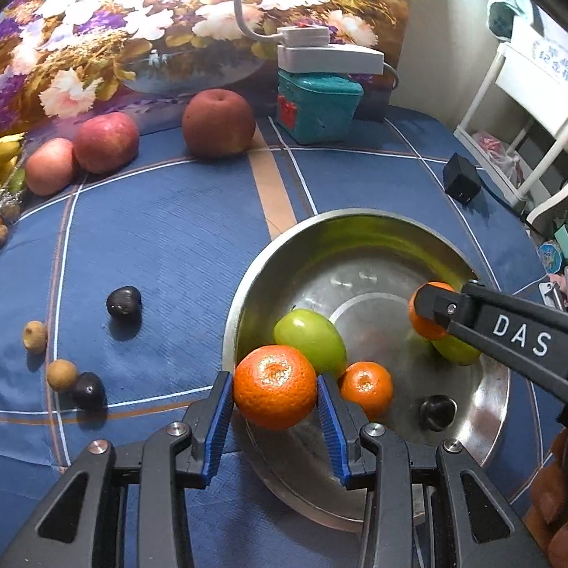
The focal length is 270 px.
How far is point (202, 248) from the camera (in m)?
0.206
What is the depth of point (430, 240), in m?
0.198
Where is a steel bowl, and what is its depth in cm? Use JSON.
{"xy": [348, 265], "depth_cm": 21.0}
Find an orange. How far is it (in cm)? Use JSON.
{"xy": [275, 391], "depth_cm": 10.4}
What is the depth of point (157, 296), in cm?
18.8
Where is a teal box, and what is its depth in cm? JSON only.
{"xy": [316, 105], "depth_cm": 22.1}
